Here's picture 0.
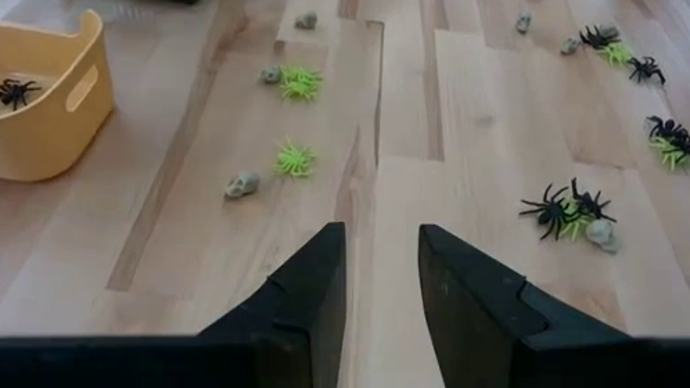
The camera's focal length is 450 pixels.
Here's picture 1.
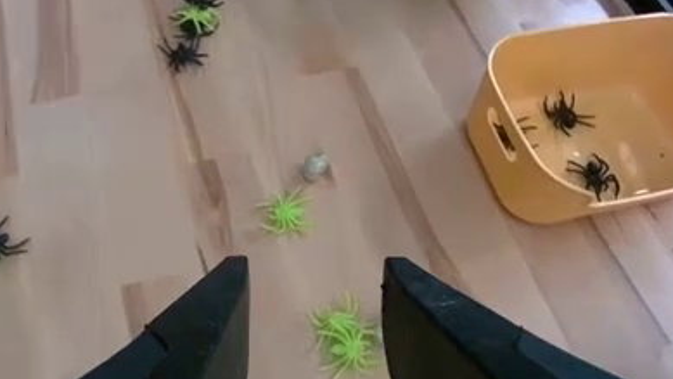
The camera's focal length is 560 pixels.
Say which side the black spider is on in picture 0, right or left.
Left
